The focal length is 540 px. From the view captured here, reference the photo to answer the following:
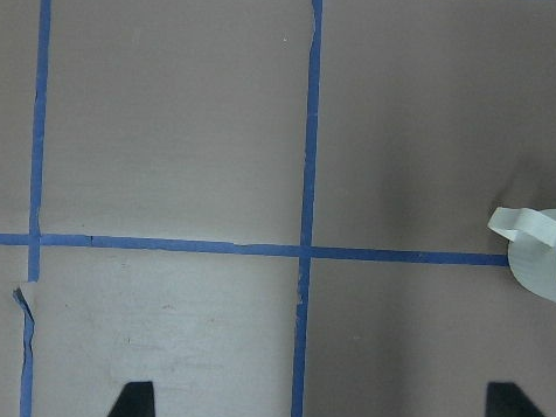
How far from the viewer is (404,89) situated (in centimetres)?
47.6

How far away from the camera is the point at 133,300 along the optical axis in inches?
19.00

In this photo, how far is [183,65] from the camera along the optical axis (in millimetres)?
477

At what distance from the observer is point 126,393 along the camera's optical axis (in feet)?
0.455

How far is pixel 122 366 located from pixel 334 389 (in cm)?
19.1

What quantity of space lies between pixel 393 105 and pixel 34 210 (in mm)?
332

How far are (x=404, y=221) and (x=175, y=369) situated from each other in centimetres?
24.3

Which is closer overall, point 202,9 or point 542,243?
point 542,243

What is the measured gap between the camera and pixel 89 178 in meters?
0.480

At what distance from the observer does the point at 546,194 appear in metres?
0.478

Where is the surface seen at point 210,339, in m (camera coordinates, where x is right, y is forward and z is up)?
(-0.060, 0.483, -0.116)

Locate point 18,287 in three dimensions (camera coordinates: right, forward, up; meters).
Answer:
(-0.232, 0.483, -0.071)

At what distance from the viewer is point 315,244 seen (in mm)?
480

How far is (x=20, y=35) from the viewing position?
18.76 inches

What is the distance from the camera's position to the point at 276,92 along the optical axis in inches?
18.76

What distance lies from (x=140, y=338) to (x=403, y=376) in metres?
0.236

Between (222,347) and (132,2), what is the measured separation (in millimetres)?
317

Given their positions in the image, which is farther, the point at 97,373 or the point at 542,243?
the point at 97,373

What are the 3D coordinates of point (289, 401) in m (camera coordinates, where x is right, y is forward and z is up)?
(0.010, 0.485, -0.172)

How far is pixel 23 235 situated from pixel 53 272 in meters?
0.042
